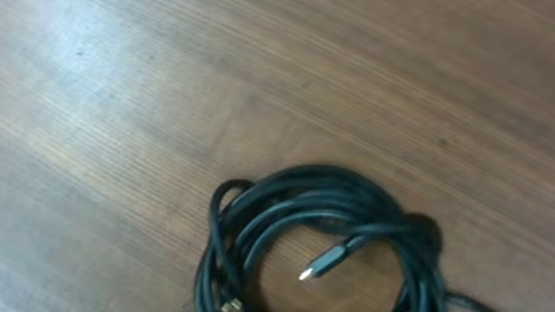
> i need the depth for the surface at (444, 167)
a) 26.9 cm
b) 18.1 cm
a
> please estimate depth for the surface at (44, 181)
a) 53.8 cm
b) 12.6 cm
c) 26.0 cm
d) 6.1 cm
c
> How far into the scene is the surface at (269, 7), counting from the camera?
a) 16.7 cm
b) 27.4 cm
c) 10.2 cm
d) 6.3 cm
b
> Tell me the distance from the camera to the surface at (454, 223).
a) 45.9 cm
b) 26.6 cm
b
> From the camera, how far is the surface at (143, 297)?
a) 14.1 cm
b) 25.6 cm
b
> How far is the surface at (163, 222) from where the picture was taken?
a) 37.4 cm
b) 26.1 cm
b
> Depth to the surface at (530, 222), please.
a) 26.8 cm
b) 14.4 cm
a
